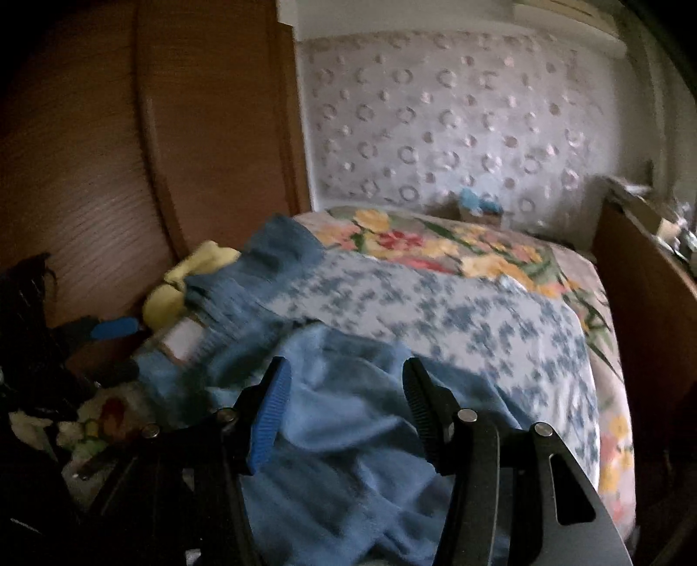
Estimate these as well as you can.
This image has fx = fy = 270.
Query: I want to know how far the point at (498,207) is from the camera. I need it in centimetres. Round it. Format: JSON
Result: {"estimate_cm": 161}
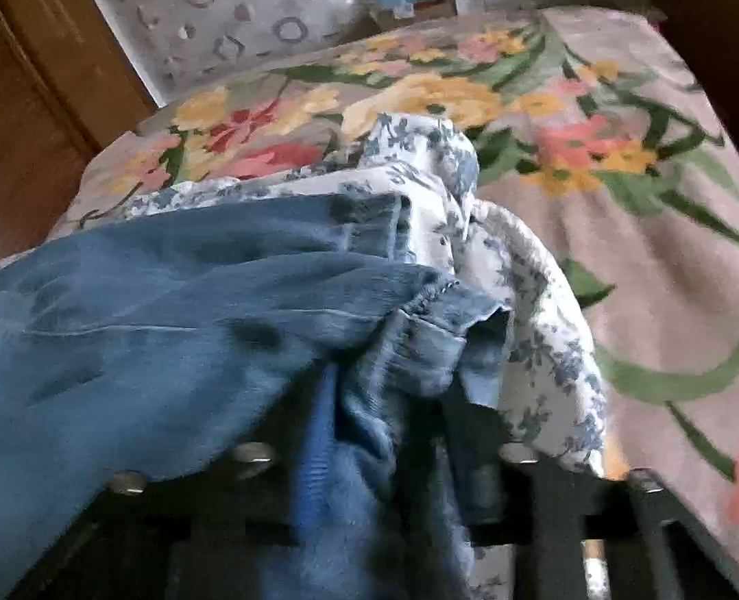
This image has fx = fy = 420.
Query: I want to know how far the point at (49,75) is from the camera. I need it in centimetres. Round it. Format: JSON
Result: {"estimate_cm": 86}
